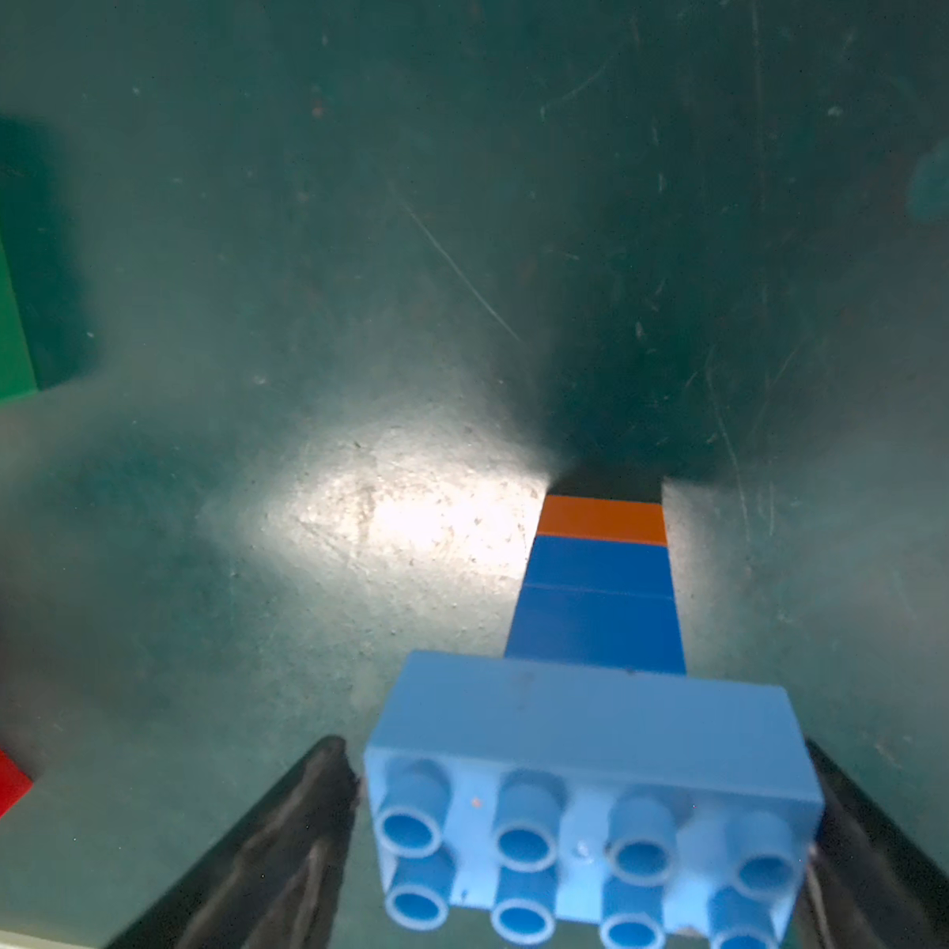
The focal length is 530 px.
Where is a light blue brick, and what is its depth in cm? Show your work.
Location: (629, 749)
Opposite edges: (368, 786), (816, 826)
Size in the image = sqrt((816 - 368)^2 + (826 - 786)^2) = 450 px
Actual size ≈ 6.2 cm
Depth = focal length * actual size / size in the image = 530 * 6.2 / 450 = 7.3 cm
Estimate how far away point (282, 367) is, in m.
0.141
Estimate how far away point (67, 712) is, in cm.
20.0
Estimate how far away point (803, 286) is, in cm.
12.0
